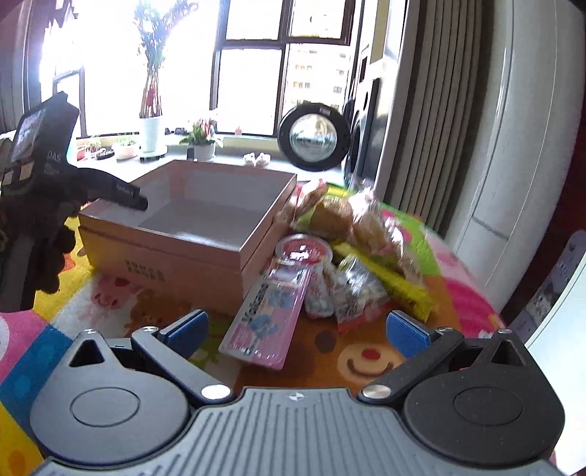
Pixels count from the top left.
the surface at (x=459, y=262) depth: 0.37 metres
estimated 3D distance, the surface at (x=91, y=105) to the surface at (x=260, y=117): 2.32 metres
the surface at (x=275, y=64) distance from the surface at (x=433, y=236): 2.51 metres
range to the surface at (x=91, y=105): 2.38 metres
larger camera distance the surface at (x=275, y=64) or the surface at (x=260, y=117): The surface at (x=260, y=117)
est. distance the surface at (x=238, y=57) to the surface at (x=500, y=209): 2.60 metres
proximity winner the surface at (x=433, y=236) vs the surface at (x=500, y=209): The surface at (x=433, y=236)
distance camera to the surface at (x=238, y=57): 2.15 metres
